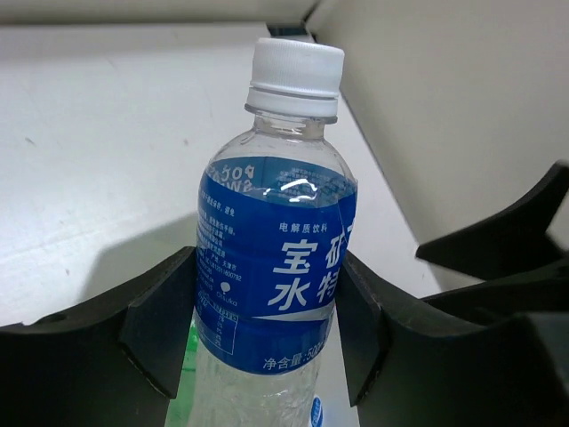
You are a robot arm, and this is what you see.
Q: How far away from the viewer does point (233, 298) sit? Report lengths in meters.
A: 0.108 meters
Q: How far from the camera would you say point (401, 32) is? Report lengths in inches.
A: 26.9 inches
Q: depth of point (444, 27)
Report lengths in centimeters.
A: 62.1 centimeters
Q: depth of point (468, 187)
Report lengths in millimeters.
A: 685 millimeters
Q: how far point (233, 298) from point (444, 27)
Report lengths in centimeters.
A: 70.3 centimeters
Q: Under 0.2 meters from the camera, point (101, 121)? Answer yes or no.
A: No
